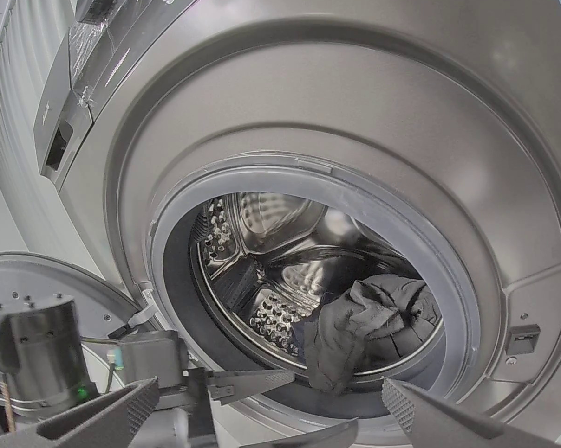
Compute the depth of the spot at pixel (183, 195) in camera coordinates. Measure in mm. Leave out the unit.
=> 177
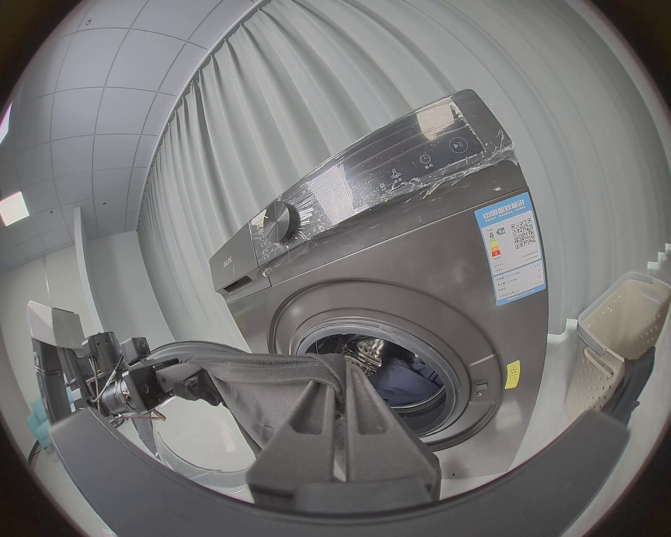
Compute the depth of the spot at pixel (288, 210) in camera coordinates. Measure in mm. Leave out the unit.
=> 233
